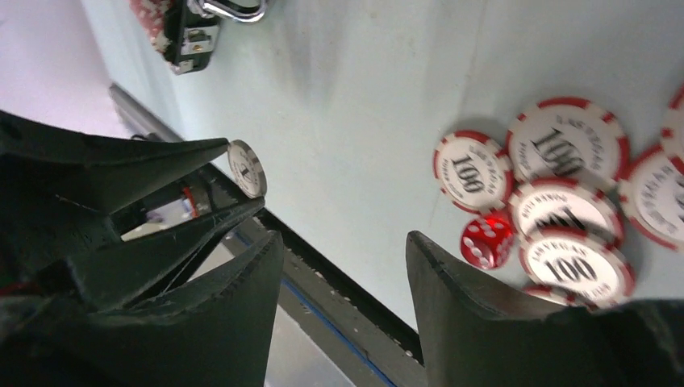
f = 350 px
Quick one: is the thin chip at (471, 161) leftward of the tool tip? (yes/no)

No.

the depth at the thin chip at (471, 161)? Roughly is fine.

6 inches.

Which way is the red die at (488, 238) from the gripper, left or right?

Right.

